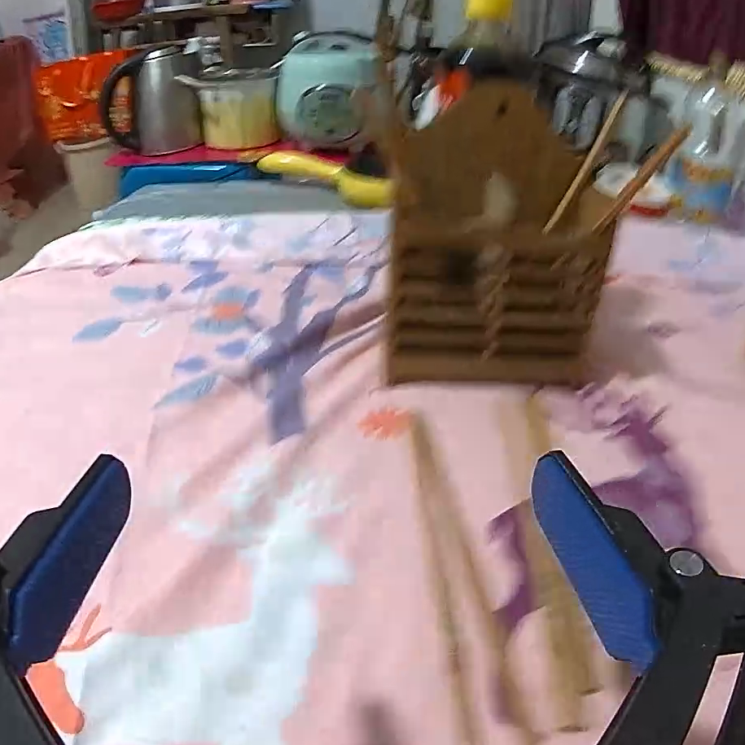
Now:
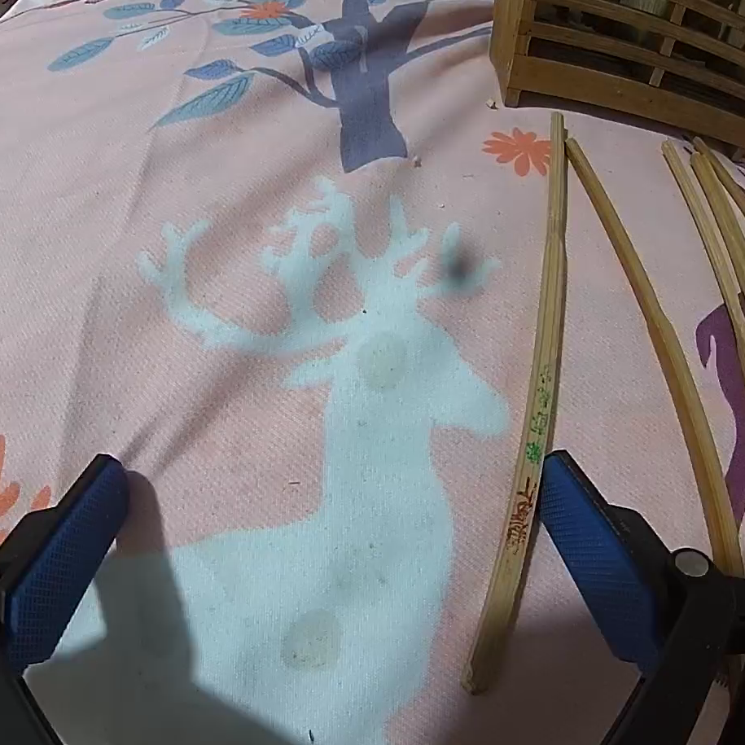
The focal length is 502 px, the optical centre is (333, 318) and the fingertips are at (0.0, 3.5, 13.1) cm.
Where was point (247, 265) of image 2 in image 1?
[213, 498]
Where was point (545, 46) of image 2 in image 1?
[408, 348]
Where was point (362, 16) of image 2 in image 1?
[292, 324]
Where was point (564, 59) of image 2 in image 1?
[422, 354]
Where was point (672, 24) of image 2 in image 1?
[499, 314]
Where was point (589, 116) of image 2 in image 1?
[443, 389]
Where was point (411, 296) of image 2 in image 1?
[303, 517]
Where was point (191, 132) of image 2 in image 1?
[179, 413]
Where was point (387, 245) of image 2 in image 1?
[290, 490]
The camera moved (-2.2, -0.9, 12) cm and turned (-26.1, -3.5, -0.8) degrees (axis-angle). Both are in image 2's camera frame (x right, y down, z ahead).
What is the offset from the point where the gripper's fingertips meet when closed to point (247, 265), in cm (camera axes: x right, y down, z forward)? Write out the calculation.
Same point in image 1: (213, 498)
Lens distortion: small
Corrected for the turn = (213, 498) rotated by (26.1, 3.5, 0.8) degrees = (250, 260)
Disparity in y = 260 - 265 = -5 px, too small to triangulate
Depth ≈ 14.2 cm
Right of the camera = (x - centre x) · depth / focal length = (247 - 333) · 14.2 / 502 = -2.4 cm
Down from the camera = (y - centre y) · depth / focal length = (265 - 318) · 14.2 / 502 = -1.5 cm
From the fingertips = (right, down, depth) - fingertips = (-2.4, -1.5, 14.2) - (0.0, 3.5, 13.1) = (-2.4, -5.0, 1.1) cm
Would the fingertips close on that exact spot? no
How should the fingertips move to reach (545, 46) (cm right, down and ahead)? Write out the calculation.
Same point in image 1: (408, 348)
Lens distortion: too large to triangulate
Depth ≈ 17.6 cm
Right of the camera ≈ 9.0 cm
Down from the camera ≈ -11.5 cm
From the fingertips = (right, down, depth) - fingertips = (9.0, -11.5, 17.6) - (0.0, 3.5, 13.1) = (9.0, -15.0, 4.5) cm
Would the fingertips close on that exact spot? no
